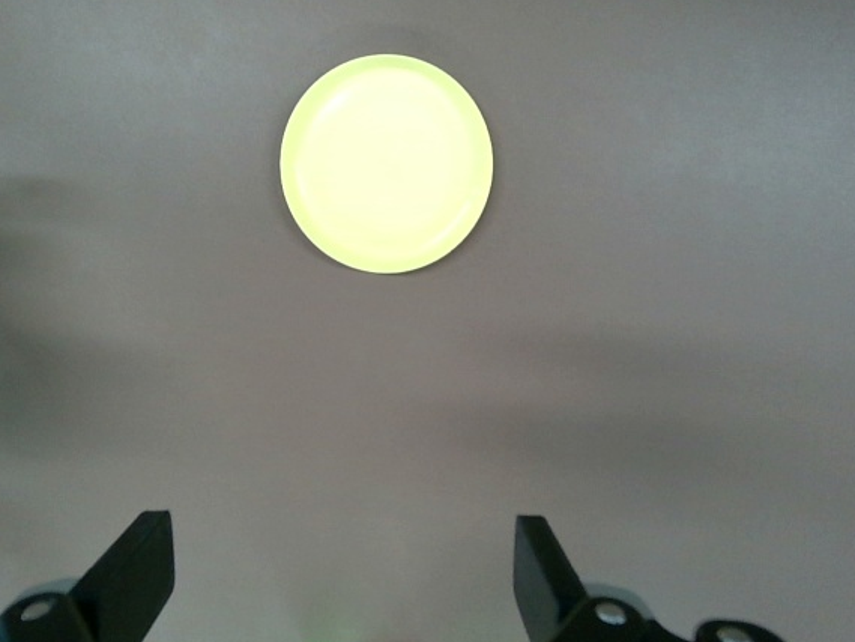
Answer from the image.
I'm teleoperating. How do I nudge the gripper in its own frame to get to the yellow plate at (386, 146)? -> Right: 1.3 centimetres; up: 16.9 centimetres; forward: 37.1 centimetres
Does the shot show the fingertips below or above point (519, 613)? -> Above
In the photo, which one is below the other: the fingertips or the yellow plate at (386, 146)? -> The fingertips
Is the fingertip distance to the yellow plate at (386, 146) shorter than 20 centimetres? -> No
